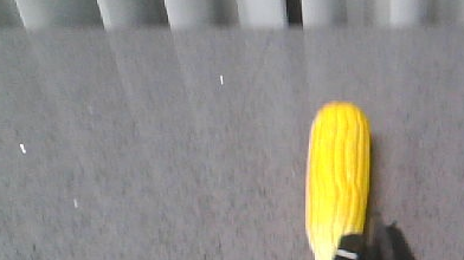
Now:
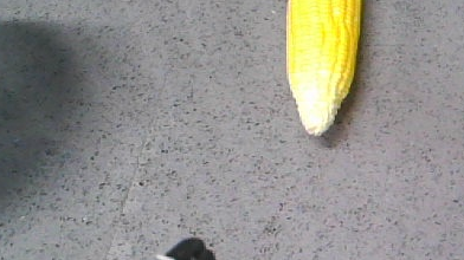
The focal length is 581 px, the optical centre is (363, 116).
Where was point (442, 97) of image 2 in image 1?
[442, 248]
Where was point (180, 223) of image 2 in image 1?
out of view
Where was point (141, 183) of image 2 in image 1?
out of view
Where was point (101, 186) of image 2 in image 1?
out of view
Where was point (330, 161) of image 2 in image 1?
out of view
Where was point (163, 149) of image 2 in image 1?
out of view
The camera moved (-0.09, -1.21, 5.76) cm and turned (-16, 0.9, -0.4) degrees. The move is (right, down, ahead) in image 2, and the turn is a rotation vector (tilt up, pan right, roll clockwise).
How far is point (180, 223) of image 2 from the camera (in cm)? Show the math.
In image 1: out of view, so can't triangulate
Depth by eye: about 32.0 cm
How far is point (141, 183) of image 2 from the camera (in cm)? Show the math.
In image 1: out of view, so can't triangulate
Depth by eye: about 33.8 cm
